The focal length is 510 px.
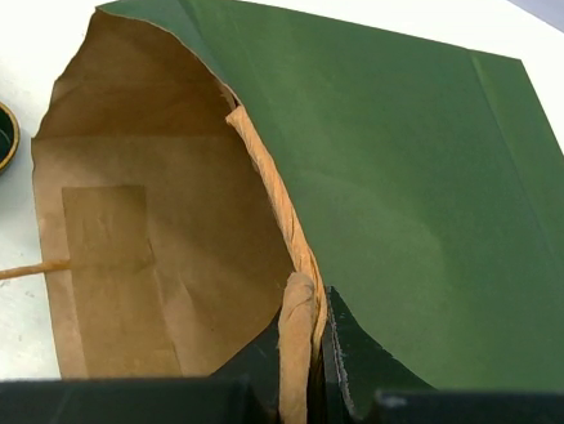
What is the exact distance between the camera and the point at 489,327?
329mm

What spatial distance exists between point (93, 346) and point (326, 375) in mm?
251

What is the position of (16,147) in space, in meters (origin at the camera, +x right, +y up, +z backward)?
(-0.166, 0.040, -0.329)

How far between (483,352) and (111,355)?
9.02 inches

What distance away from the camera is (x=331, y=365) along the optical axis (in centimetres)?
8.5

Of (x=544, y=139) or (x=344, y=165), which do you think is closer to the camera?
(x=344, y=165)

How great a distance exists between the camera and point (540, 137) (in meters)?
0.420

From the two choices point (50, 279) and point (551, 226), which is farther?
point (551, 226)

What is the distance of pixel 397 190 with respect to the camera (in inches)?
13.32

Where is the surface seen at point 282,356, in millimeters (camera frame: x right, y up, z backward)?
(0, -25, -89)

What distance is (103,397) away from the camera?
3.3cm

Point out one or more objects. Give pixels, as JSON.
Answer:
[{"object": "string handle", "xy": [299, 325]}]

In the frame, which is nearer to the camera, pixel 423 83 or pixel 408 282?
pixel 408 282

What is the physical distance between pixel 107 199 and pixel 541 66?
394 millimetres

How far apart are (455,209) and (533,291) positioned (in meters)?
0.085

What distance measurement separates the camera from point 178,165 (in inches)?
12.04

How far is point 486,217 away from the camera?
0.364 metres

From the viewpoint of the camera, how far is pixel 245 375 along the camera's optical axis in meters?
0.081
